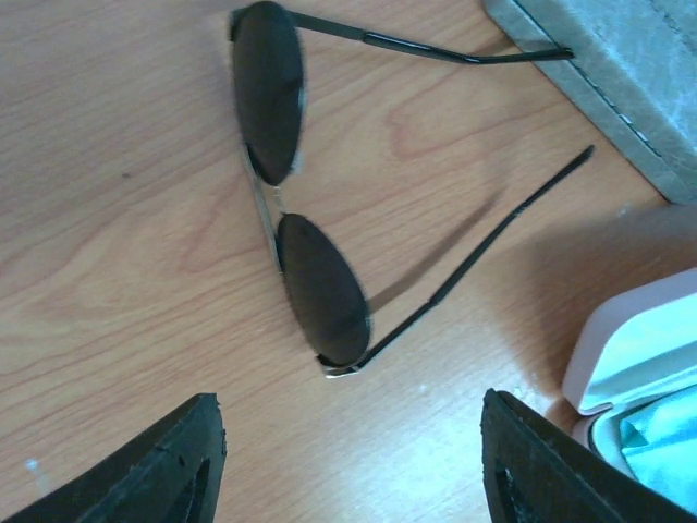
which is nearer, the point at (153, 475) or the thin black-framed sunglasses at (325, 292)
The point at (153, 475)

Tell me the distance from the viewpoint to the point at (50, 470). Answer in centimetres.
Approx. 16.5 cm

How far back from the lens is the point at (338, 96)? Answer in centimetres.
Approx. 19.0 cm

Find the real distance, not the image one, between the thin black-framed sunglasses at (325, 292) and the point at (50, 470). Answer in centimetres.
Approx. 13.0 cm

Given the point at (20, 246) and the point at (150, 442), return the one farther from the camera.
The point at (20, 246)

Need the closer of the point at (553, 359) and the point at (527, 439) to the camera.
The point at (527, 439)

